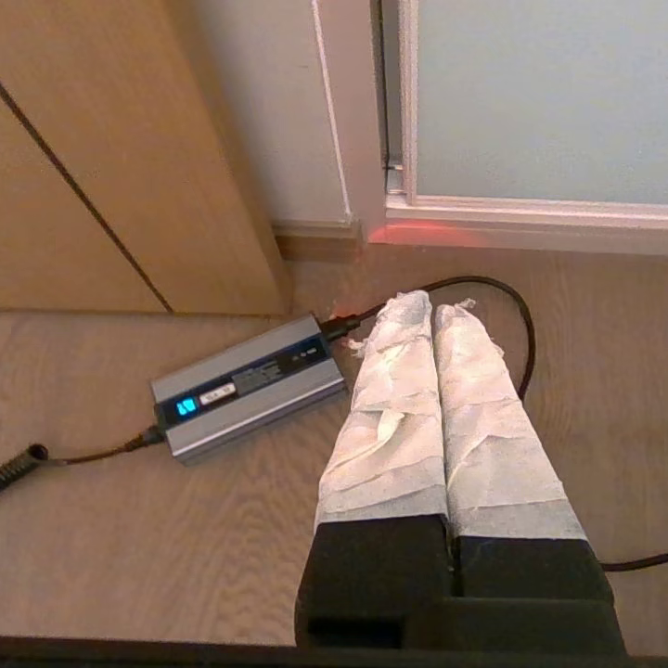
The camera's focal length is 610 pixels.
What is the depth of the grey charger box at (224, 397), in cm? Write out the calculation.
True size: about 22.6 cm
Edges: (160, 427), (329, 349)
Size in pixels = sqrt((329 - 160)^2 + (427 - 349)^2) = 186 px
Depth = focal length * true size / size in pixels = 610 * 22.6 / 186 = 74.1 cm
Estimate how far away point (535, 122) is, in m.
0.669
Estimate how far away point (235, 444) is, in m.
0.771
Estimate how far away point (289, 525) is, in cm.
72.5
